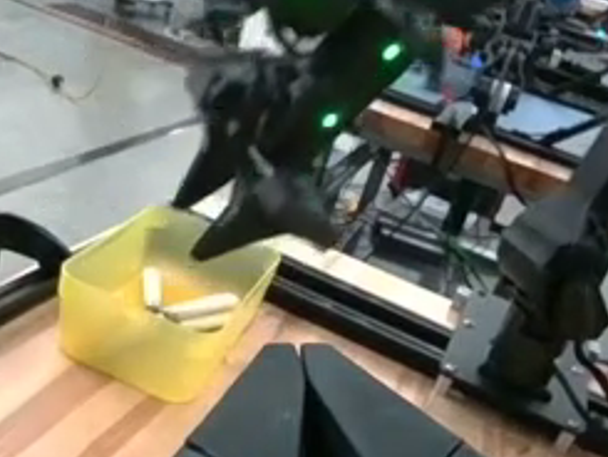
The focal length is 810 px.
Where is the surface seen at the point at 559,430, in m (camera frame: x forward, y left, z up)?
(0.684, -0.210, -0.168)

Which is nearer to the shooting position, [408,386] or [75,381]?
[75,381]

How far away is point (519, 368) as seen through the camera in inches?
27.73

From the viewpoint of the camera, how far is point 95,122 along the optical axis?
3.828 meters

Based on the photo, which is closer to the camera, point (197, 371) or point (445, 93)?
point (197, 371)

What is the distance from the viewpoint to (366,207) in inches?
110.51

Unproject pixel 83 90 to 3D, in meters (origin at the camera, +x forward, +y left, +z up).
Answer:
(4.242, 1.192, 0.741)

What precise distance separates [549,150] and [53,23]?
422.7cm

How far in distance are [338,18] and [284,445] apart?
1.536 feet

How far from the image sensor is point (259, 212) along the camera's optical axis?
0.513 metres

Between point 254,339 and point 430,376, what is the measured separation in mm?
162

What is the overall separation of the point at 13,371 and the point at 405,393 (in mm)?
322

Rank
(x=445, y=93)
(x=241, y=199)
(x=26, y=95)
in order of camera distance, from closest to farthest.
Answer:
(x=241, y=199)
(x=445, y=93)
(x=26, y=95)

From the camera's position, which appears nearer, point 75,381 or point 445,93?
point 75,381

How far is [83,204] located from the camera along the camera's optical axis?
2970mm

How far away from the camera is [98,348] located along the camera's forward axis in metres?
0.568

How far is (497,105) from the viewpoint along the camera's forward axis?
1.902m

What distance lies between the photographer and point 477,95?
194.5 cm

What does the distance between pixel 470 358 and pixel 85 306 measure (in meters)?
0.349

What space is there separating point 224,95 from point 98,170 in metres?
2.939

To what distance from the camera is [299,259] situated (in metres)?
0.842

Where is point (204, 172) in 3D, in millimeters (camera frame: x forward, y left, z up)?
(606, 76, 42)

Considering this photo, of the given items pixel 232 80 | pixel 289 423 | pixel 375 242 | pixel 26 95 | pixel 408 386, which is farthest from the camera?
pixel 26 95
